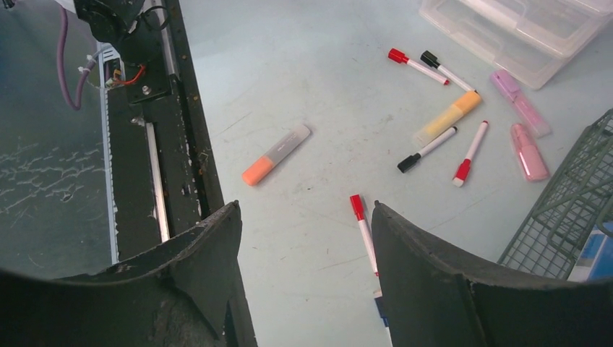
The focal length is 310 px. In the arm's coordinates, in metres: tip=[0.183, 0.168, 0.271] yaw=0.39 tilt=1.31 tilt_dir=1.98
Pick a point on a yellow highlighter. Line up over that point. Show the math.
Yellow highlighter: at (467, 103)
Going straight down, the gripper lands at: (321, 271)
Offset right in the picture ≈ 0.214 m
Offset up in the picture ≈ 0.227 m
Picture right, in the arm's axes = (cos(yaw), sin(yaw)) = (cos(0.39), sin(0.39)) = (0.925, 0.380)
Picture up, in the arm's axes = (-sin(yaw), cos(yaw)) = (-0.380, 0.925)
Move = offset right × picture right + offset up × picture up = 0.214 × (0.925, 0.380) + 0.227 × (-0.380, 0.925) = (0.112, 0.291) m
Goal = tip + move = (0.183, 0.168) + (0.112, 0.291) = (0.295, 0.459) m
Length of the move = √(0.112² + 0.291²) = 0.312 m
Lined up before the move (within 0.02 m)? 0.312 ≥ 0.02, so no
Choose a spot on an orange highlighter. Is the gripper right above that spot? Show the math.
Orange highlighter: at (262, 166)
Going straight down, the gripper lands at: (321, 271)
Offset right in the picture ≈ -0.078 m
Offset up in the picture ≈ 0.138 m
Picture right, in the arm's axes = (cos(yaw), sin(yaw)) = (cos(0.39), sin(0.39)) = (0.925, 0.380)
Picture up, in the arm's axes = (-sin(yaw), cos(yaw)) = (-0.380, 0.925)
Move = offset right × picture right + offset up × picture up = -0.078 × (0.925, 0.380) + 0.138 × (-0.380, 0.925) = (-0.125, 0.098) m
Goal = tip + move = (0.183, 0.168) + (-0.125, 0.098) = (0.058, 0.266) m
Length of the move = √((-0.125)² + 0.098²) = 0.159 m
Lined up (within 0.02 m)? 0.159 ≥ 0.02, so no
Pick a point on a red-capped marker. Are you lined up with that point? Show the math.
Red-capped marker: at (463, 171)
Going straight down, the gripper lands at: (321, 271)
Offset right in the picture ≈ 0.191 m
Offset up in the picture ≈ 0.124 m
Picture right, in the arm's axes = (cos(yaw), sin(yaw)) = (cos(0.39), sin(0.39)) = (0.925, 0.380)
Picture up, in the arm's axes = (-sin(yaw), cos(yaw)) = (-0.380, 0.925)
Move = offset right × picture right + offset up × picture up = 0.191 × (0.925, 0.380) + 0.124 × (-0.380, 0.925) = (0.130, 0.187) m
Goal = tip + move = (0.183, 0.168) + (0.130, 0.187) = (0.313, 0.355) m
Length of the move = √(0.130² + 0.187²) = 0.228 m
Lined up (within 0.02 m)? 0.228 ≥ 0.02, so no
